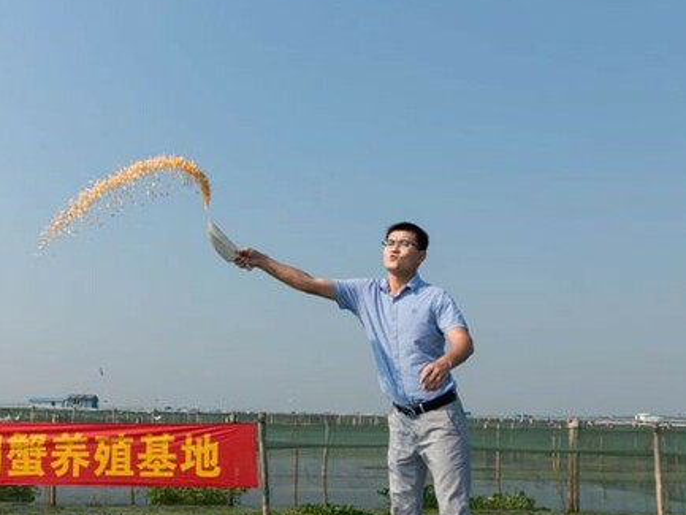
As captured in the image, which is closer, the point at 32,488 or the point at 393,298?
the point at 393,298

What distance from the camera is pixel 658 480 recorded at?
11.7 meters

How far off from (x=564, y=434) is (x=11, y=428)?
24544 millimetres

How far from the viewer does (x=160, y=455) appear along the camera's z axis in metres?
10.7

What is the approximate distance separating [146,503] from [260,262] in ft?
39.1

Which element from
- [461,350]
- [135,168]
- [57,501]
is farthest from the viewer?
[57,501]

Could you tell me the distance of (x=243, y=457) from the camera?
1092cm

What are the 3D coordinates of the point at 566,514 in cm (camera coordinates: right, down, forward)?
(426, 497, 1426)

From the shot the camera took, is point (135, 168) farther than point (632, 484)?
No

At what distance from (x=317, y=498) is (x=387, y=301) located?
42.8 ft

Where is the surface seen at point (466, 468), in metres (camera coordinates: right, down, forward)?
(0.68, 1.19, 4.10)

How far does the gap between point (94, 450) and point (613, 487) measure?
17663 millimetres

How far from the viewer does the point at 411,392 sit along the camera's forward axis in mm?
4224

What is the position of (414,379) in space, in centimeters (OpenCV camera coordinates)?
(40, 71, 422)

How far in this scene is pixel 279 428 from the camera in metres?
19.3

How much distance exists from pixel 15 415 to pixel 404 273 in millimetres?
23103

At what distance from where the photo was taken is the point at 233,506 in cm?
1336

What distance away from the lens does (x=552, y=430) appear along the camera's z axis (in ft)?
76.9

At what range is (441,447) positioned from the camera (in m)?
4.08

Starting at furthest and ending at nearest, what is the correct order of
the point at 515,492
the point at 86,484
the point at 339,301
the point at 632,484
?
the point at 632,484 > the point at 515,492 > the point at 86,484 > the point at 339,301

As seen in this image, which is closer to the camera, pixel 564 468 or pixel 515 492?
pixel 515 492

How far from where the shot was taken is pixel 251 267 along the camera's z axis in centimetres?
461

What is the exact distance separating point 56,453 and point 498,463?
11274mm
